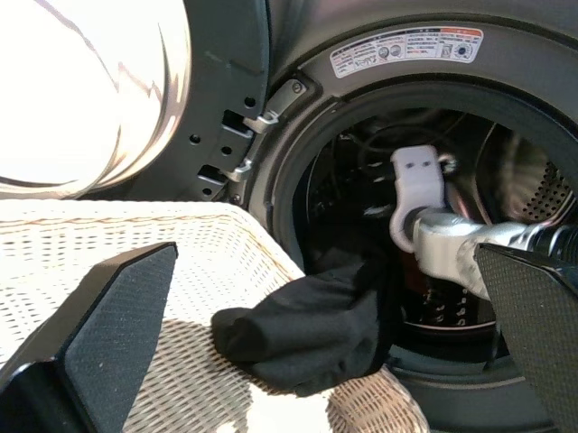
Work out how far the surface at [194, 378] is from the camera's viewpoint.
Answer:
30.2 cm
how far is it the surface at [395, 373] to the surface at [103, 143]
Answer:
39.4 cm
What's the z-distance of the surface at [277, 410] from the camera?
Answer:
32.8 cm
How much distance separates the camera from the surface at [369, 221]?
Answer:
46.9 cm
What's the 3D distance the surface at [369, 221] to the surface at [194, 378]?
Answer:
28.6 cm
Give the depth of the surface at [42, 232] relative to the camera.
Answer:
26.2 cm
